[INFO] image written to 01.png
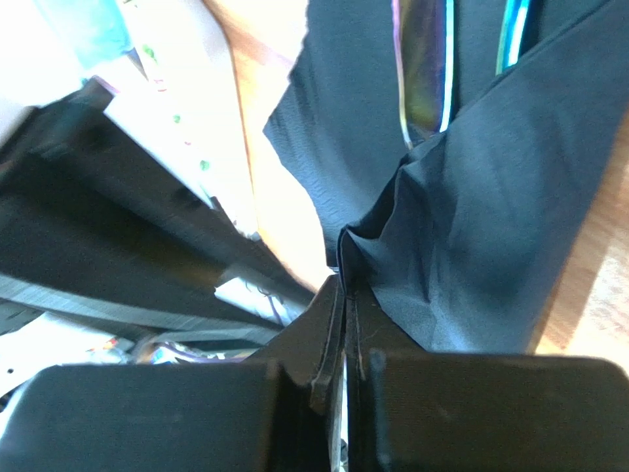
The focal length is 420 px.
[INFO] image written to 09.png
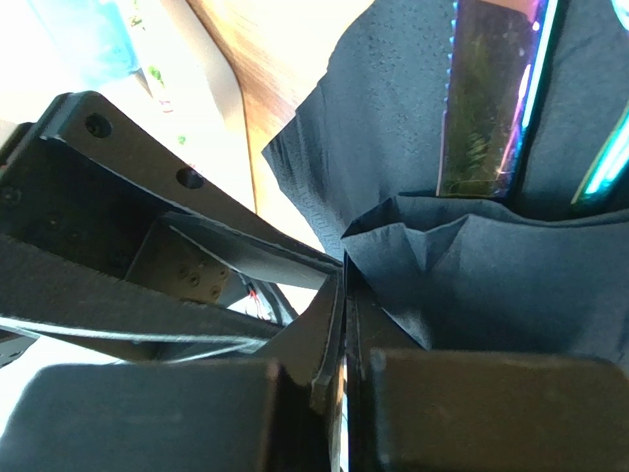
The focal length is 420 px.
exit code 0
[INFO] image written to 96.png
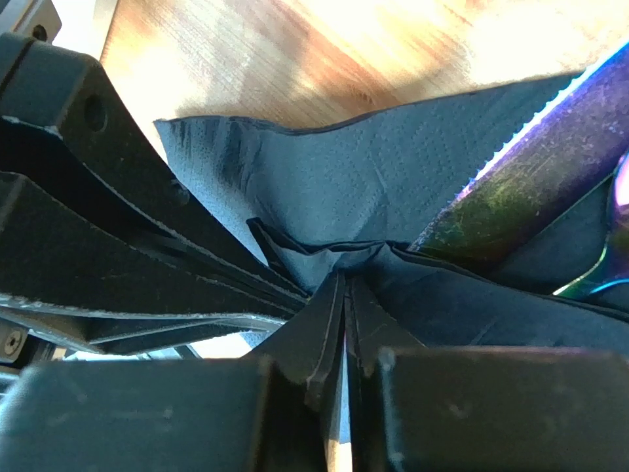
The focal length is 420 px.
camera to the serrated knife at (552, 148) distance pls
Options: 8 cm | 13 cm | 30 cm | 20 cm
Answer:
8 cm
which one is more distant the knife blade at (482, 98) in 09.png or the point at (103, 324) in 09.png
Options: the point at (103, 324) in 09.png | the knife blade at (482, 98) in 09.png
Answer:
the point at (103, 324) in 09.png
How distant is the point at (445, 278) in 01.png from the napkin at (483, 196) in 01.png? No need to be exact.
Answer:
4 cm
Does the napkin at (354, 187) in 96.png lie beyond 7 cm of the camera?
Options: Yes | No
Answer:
Yes
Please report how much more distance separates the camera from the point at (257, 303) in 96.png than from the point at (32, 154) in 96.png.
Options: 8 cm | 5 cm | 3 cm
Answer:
5 cm
